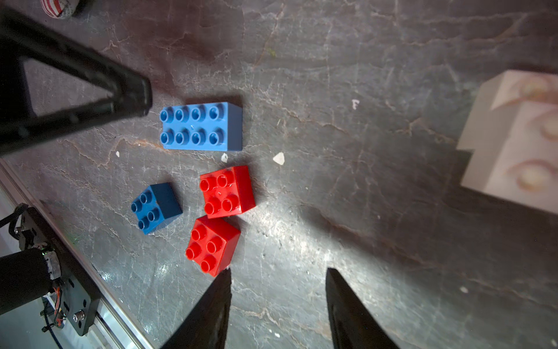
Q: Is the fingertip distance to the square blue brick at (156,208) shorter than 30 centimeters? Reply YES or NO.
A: YES
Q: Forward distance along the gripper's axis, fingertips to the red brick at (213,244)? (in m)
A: 0.041 meters
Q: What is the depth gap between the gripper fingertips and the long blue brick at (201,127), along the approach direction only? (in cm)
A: 8.0 centimeters
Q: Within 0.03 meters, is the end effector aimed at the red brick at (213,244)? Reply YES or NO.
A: NO
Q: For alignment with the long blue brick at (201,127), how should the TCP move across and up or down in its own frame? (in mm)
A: left: 56 millimeters, then up: 50 millimeters
